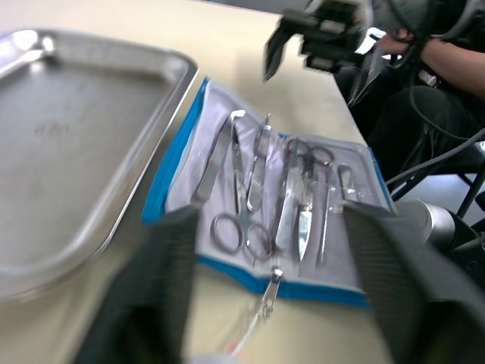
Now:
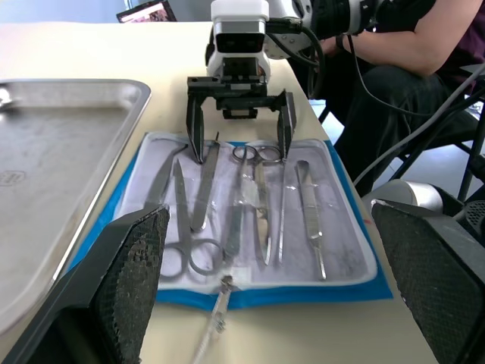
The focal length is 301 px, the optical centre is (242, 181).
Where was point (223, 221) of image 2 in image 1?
[272, 209]
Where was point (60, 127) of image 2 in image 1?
[102, 86]
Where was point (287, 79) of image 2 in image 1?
[327, 81]
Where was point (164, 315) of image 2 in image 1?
[212, 292]
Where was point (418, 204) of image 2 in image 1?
[431, 227]
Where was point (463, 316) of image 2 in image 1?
on the gripper
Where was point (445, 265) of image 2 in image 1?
on the gripper
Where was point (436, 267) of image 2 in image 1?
on the gripper
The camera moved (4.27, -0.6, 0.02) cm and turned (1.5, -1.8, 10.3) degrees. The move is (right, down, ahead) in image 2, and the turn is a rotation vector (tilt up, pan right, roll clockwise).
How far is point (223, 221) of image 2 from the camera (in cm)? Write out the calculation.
Same point in image 1: (272, 209)
Lens distortion: small
Corrected for the turn = (272, 209) rotated by (-1.5, 1.8, -10.3) degrees = (287, 210)
Shift in x = 287 - 223 = 64 px
Pixels from centre = 287 - 242 = 45 px
Depth = (focal length * move right - pixels from centre * move ahead) / shift = (301 * 4.27 - 45 * 0.02) / 64 = (1285.27 - 0.9) / 64 = 1284.37 / 64 = 20.1 cm
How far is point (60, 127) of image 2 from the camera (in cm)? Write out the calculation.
Same point in image 1: (102, 86)
Lens distortion: small
Corrected for the turn = (102, 86) rotated by (-1.5, 1.8, -10.3) degrees = (101, 121)
Shift in x = 101 - 60 = 41 px
Pixels from centre = 101 - 242 = -141 px
Depth = (focal length * move right - pixels from centre * move ahead) / shift = (301 * 4.27 - (-141) * 0.02) / 41 = (1285.27 - (-2.82)) / 41 = 1288.09 / 41 = 31.4 cm
